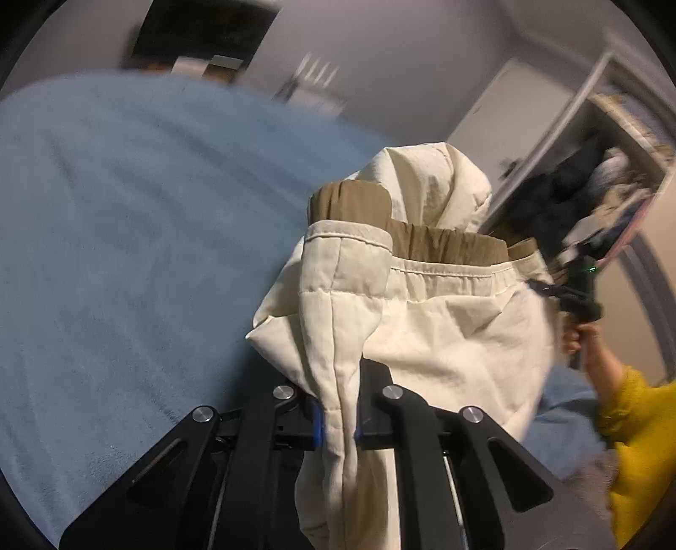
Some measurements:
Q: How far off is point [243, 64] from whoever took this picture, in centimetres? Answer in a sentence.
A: From where the picture was taken, point [243, 64] is about 103.1 cm away.
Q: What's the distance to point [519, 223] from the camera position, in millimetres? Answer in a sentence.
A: From the viewpoint of this photo, point [519, 223] is 1395 mm away.
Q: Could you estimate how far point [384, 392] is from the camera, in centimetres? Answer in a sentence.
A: In camera coordinates, point [384, 392] has a depth of 8.4 cm.
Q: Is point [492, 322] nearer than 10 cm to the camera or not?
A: no
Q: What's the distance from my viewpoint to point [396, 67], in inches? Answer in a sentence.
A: From the viewpoint of this photo, point [396, 67] is 55.0 in away.
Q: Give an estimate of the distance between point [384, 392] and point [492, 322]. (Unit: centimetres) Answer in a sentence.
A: The Euclidean distance from point [384, 392] to point [492, 322] measures 18.5 cm.
